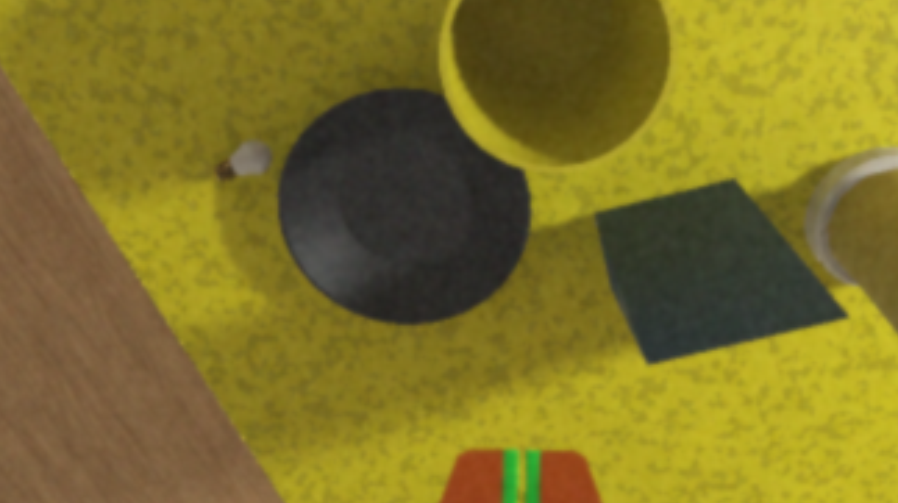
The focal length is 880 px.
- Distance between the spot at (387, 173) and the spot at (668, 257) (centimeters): 18.0 cm
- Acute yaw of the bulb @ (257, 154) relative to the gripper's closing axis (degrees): 25°
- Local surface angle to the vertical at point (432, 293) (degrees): 53°
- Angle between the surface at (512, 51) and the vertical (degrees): 90°
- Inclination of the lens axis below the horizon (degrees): 67°
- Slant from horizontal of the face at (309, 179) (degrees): 37°
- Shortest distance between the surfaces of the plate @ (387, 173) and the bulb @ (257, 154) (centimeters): 1.4 cm
